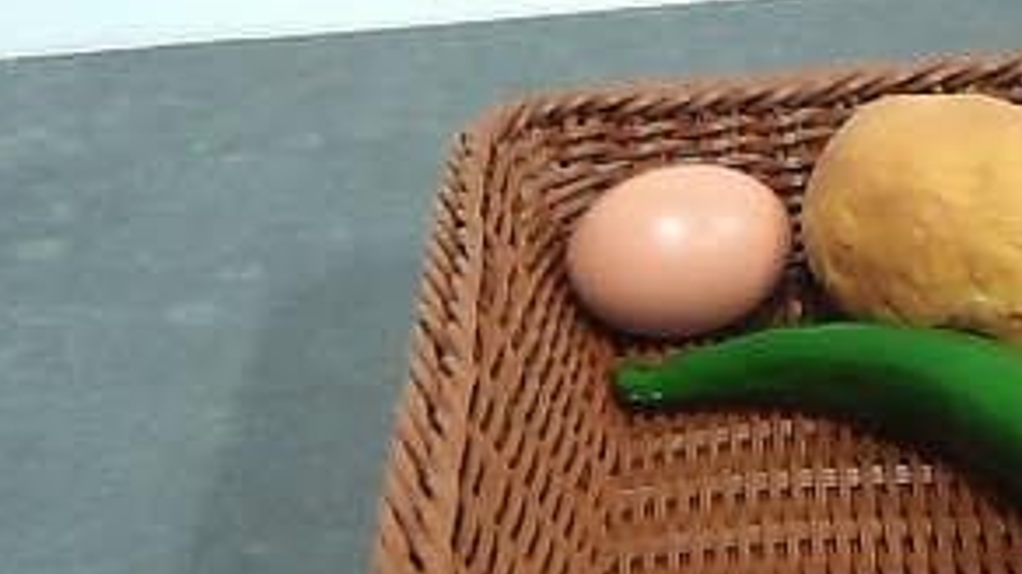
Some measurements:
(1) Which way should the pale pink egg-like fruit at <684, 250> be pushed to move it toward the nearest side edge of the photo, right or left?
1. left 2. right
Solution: 2
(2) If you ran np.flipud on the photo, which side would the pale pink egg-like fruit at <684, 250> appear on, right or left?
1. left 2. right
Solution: 2
